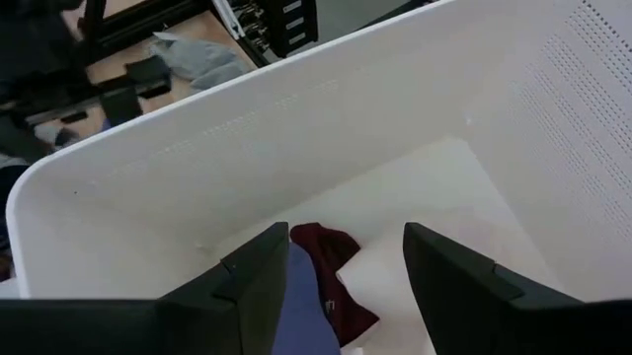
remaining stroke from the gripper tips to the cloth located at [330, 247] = 18 cm
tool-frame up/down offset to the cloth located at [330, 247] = down: 11 cm
